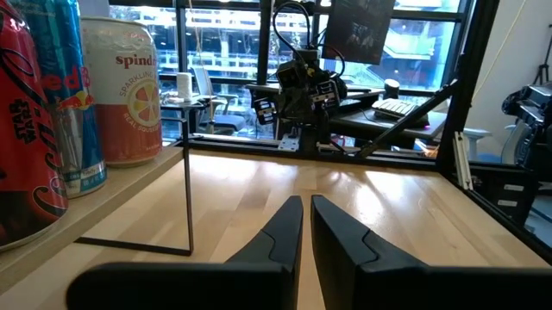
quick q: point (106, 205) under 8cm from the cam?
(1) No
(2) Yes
(1) No

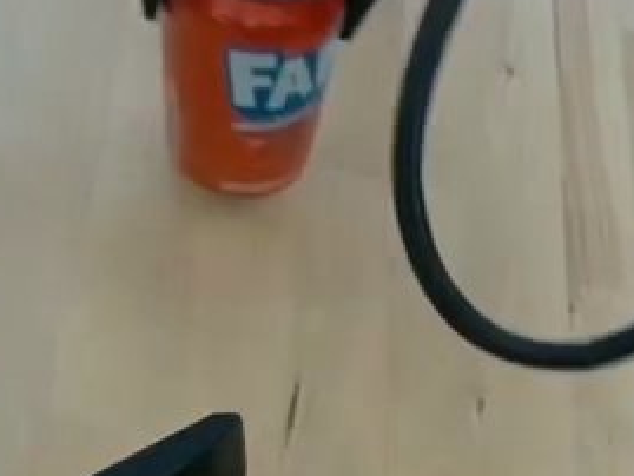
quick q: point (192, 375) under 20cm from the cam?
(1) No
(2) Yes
(1) No

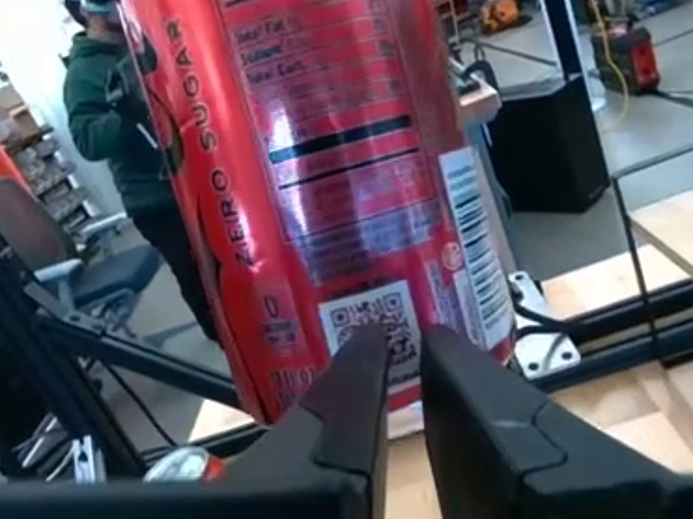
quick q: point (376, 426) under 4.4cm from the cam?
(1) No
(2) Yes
(1) No

